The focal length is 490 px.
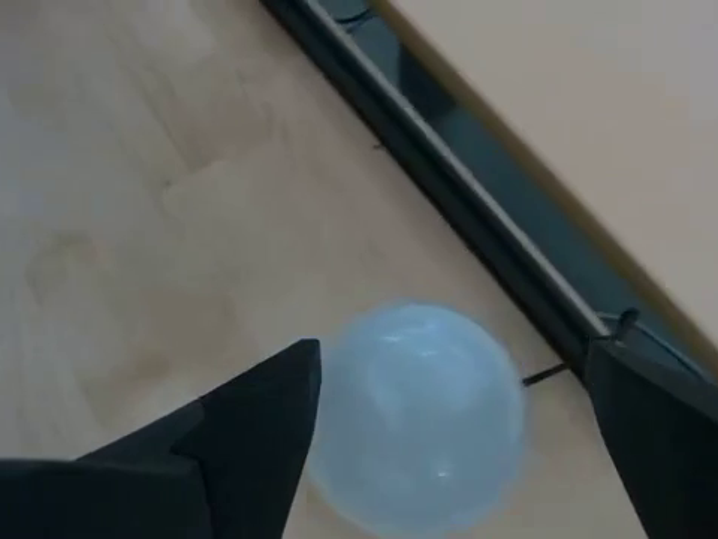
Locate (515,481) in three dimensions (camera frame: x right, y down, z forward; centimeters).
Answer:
(7.7, 10.4, 23.0)

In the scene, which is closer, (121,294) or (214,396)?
(214,396)

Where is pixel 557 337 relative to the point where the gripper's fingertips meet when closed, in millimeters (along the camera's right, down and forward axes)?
(82, 17, 135)

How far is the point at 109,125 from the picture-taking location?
0.305 metres

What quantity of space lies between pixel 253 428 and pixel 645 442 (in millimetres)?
65

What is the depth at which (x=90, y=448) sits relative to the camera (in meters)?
0.248

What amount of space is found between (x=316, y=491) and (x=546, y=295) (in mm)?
150

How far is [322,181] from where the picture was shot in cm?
28.6

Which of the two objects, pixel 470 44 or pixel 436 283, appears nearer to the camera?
pixel 436 283

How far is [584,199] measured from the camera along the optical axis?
0.267 meters

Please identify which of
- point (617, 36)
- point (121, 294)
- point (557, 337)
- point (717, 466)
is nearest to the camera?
point (717, 466)

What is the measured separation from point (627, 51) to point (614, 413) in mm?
299

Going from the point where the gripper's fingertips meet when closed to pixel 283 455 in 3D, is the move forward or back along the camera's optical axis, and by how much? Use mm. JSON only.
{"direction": "back", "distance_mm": 23}

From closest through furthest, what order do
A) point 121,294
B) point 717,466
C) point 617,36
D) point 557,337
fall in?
point 717,466 → point 557,337 → point 121,294 → point 617,36

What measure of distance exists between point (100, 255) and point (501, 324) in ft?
0.728

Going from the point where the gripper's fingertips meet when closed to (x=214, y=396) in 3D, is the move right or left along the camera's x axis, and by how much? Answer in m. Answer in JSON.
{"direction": "left", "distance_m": 0.044}

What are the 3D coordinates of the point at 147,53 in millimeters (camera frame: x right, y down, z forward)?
(-133, -137, 320)

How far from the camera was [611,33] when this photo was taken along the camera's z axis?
30.5 cm

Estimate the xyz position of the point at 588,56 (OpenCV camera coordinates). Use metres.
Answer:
(0.149, -0.138, 0.300)

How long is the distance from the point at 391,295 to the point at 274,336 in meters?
0.065

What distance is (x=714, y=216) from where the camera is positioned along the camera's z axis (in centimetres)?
26.0

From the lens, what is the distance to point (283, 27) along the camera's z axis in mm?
320

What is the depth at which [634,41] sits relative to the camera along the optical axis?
0.991 feet

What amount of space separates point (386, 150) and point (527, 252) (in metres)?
0.102

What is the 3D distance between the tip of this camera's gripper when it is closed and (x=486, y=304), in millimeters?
158

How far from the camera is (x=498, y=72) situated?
0.978 feet
